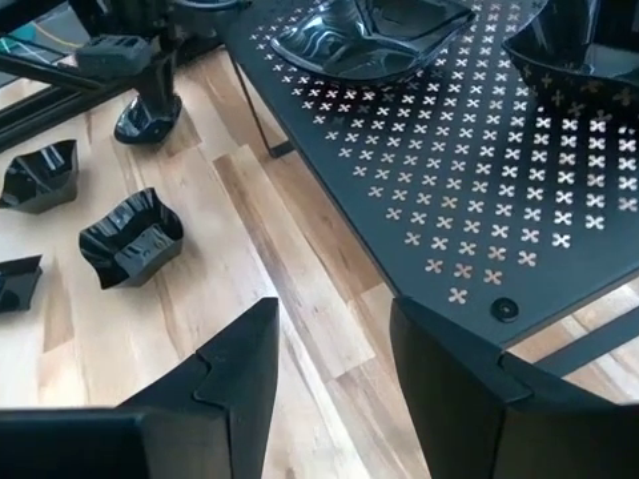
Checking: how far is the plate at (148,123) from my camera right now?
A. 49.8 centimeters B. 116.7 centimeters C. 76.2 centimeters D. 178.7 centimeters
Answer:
A.
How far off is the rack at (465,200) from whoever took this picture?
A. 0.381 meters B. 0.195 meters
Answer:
B.
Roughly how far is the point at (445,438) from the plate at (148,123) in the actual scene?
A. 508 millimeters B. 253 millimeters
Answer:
A.
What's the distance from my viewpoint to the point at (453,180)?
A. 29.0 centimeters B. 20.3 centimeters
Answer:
B.
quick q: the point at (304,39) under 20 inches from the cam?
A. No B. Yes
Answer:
B.
